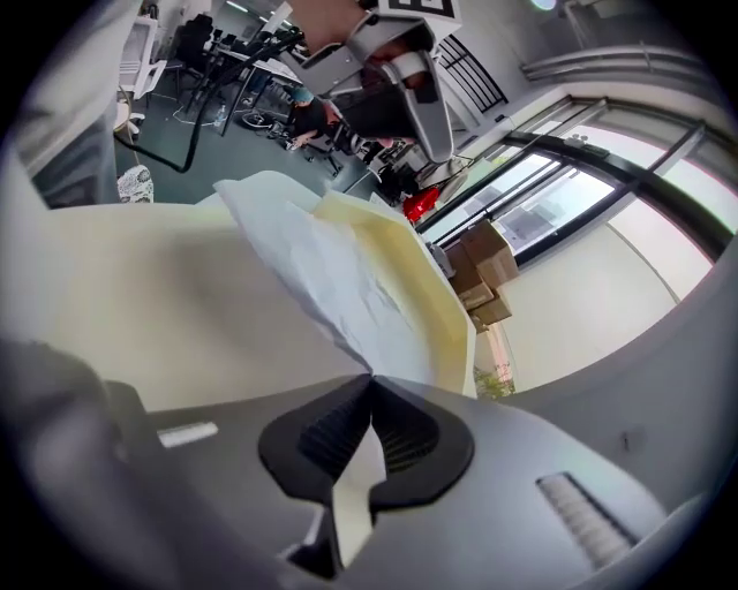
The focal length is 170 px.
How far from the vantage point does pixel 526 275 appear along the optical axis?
3.556ft

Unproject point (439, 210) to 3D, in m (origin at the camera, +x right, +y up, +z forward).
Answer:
(1.084, 1.183, 2.467)

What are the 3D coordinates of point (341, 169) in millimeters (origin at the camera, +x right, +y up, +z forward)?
(-439, 1816, 2395)

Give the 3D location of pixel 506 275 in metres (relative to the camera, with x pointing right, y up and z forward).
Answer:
(0.682, 0.052, 0.735)

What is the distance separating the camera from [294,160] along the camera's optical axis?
1.641 meters

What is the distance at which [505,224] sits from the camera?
146.1cm

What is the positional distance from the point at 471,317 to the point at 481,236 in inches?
17.53

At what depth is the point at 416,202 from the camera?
7.513ft

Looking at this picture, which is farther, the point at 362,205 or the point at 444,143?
the point at 362,205

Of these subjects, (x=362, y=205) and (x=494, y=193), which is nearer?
(x=362, y=205)

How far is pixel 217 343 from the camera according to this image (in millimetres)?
114

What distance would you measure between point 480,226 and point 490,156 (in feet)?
9.584

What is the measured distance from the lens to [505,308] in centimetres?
84.0

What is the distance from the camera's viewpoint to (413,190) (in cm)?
274.3

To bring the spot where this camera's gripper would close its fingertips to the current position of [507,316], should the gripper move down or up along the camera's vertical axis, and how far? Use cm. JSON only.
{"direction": "down", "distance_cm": 13.2}

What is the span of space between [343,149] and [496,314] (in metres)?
2.366

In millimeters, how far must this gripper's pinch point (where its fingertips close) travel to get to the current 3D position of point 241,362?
105

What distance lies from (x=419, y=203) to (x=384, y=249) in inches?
92.10

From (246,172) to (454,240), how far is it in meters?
2.209

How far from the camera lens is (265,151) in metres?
1.367

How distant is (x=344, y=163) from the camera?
105.08 inches

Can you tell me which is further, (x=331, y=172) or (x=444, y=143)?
(x=331, y=172)

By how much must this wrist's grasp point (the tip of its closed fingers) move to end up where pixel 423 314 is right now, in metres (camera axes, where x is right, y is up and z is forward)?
(0.111, 0.000, 0.218)

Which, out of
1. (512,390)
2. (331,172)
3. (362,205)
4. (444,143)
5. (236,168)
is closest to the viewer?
(444,143)

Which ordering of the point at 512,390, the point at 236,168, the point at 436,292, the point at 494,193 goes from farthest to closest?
the point at 494,193 > the point at 236,168 > the point at 512,390 > the point at 436,292

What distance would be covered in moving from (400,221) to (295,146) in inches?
94.14

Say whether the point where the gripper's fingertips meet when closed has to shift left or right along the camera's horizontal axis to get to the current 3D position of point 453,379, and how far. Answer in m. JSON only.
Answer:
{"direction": "right", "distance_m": 0.120}
